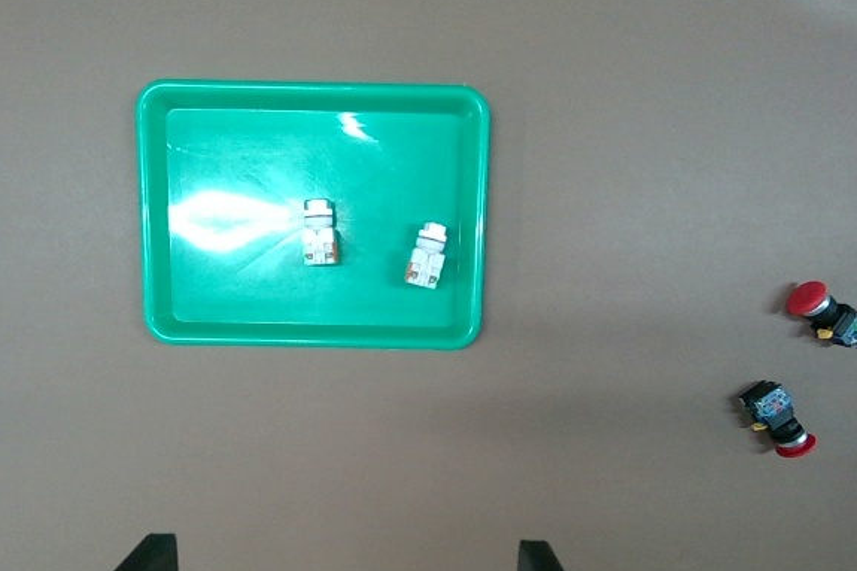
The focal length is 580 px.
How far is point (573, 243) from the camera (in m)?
0.592
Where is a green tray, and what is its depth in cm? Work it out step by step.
Position in the image: (216, 313)
Endpoints: (140, 211), (487, 218)
Size in the image = sqrt((487 - 140)^2 + (218 - 211)^2) = 347 px
Actual size ≈ 34.1 cm
Depth = focal length * actual size / size in the image = 580 * 34.1 / 347 = 57.0 cm
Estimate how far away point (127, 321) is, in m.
0.600
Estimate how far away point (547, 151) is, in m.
0.577
